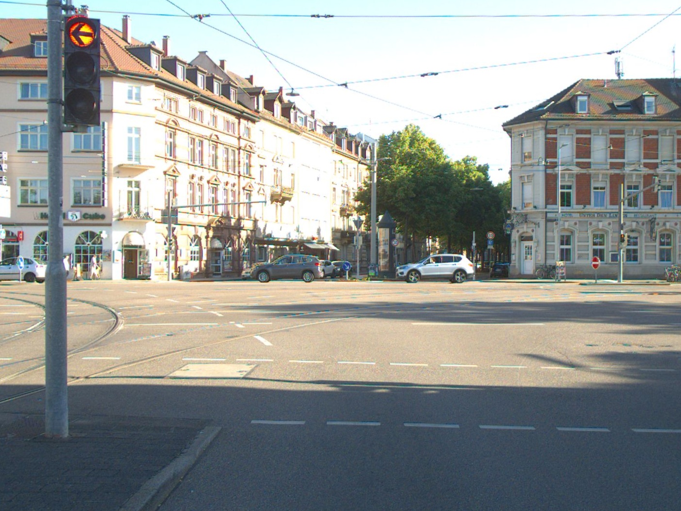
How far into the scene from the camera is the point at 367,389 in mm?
8676

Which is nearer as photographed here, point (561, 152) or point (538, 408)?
point (538, 408)

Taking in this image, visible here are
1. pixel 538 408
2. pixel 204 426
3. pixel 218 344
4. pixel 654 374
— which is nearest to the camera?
pixel 204 426

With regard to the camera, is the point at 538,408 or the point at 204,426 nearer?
the point at 204,426

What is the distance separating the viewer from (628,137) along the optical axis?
57193 mm

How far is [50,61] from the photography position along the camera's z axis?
6145 millimetres

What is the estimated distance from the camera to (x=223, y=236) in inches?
2769

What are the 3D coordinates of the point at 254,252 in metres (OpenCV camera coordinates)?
(-8.34, -0.27, 76.68)

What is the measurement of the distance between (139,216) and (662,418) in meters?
54.3

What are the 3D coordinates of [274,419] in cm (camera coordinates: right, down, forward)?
(-60, 143, 720)

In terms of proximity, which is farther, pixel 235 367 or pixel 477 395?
pixel 235 367

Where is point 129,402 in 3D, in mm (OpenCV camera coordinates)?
(-2043, 1359, 7716)

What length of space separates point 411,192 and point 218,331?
53210 millimetres

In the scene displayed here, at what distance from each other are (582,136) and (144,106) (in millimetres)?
32533

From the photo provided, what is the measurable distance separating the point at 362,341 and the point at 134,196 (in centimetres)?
4852

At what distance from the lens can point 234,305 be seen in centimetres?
2268

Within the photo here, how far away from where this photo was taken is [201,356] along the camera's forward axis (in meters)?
11.1

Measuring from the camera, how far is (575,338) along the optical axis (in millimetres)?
14074

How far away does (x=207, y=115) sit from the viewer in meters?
68.0

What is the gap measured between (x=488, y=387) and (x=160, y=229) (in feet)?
177

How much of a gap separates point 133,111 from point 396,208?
24139 mm

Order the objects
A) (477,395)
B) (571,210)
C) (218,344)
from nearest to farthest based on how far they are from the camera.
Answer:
(477,395) < (218,344) < (571,210)

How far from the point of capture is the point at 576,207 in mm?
57061
